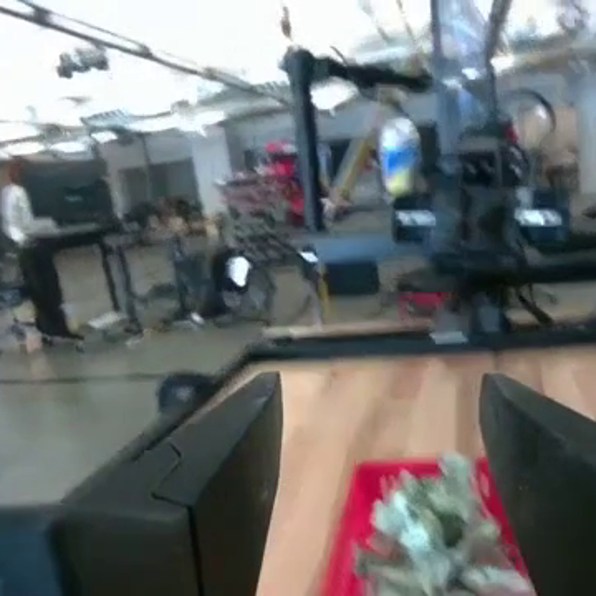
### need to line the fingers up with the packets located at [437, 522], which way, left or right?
right

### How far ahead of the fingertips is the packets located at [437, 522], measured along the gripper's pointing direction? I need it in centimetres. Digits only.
14.8

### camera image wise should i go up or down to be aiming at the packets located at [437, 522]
down

